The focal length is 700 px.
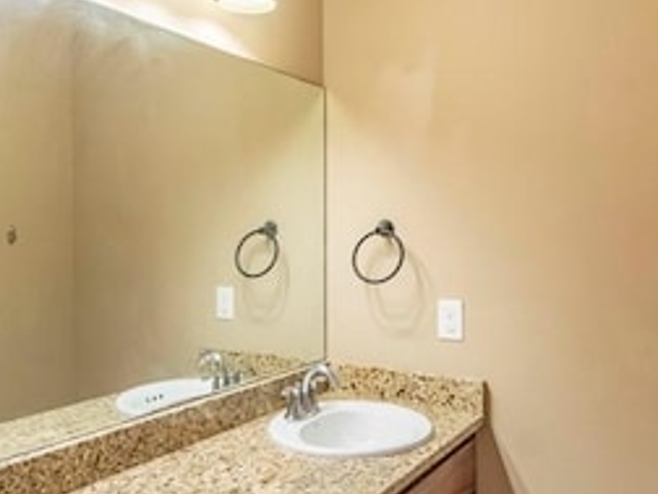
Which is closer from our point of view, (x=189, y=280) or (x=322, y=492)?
(x=322, y=492)

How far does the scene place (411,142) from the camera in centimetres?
221

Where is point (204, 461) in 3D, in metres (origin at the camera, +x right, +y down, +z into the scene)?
(-0.30, 0.52, 1.62)

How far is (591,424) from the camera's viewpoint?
1.91 m

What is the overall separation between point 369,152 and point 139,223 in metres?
0.82

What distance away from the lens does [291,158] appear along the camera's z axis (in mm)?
2304

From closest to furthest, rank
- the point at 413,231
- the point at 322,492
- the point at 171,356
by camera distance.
the point at 322,492 → the point at 171,356 → the point at 413,231

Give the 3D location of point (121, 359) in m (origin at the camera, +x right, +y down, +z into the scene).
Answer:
(-0.51, 0.28, 1.66)

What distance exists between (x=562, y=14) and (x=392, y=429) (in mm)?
1220

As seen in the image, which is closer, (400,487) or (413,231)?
(400,487)

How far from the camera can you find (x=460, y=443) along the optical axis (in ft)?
6.27

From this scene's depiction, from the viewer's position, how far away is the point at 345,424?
204cm

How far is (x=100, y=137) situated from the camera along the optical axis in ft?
5.48

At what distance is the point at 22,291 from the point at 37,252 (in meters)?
0.10

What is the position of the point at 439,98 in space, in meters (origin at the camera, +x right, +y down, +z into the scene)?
(0.32, -0.43, 2.17)

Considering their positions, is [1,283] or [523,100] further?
[523,100]

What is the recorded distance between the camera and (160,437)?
1640 mm

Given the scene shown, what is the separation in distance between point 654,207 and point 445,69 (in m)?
0.71

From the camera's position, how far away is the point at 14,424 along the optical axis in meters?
1.37

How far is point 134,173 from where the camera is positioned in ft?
5.84

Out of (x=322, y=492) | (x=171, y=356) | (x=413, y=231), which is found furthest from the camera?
(x=413, y=231)

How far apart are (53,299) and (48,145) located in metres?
0.34

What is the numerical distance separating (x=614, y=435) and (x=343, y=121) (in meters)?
1.25
